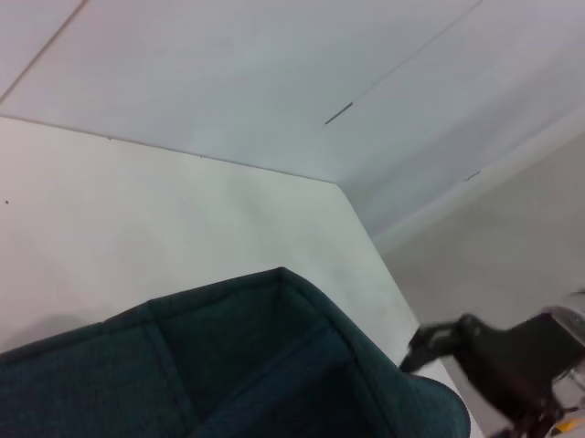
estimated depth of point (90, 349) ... 32.9 cm
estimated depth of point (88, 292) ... 40.4 cm
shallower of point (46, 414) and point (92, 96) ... point (46, 414)
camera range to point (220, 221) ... 59.3 cm
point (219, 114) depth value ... 56.3 cm
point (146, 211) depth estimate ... 50.6 cm
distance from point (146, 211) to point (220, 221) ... 10.4 cm
